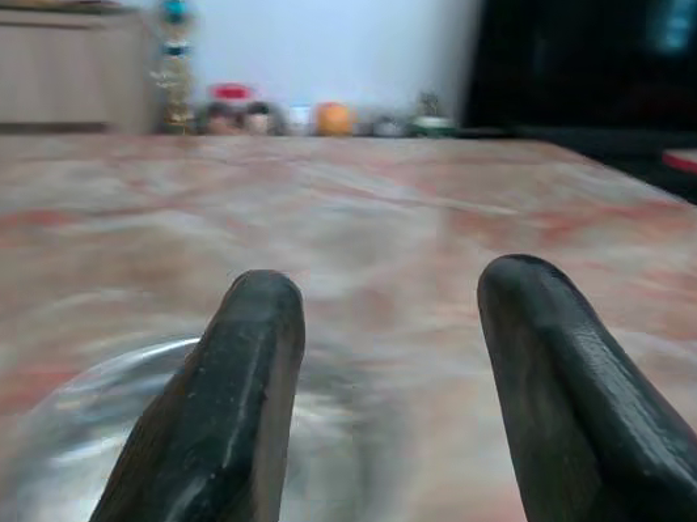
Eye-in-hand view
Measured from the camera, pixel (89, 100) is 35.0 in away.
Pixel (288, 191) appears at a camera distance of 24.4 in.
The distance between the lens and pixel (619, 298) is 16.7 in.
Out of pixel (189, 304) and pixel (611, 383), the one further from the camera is pixel (189, 304).
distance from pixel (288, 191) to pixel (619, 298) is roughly 14.5 in
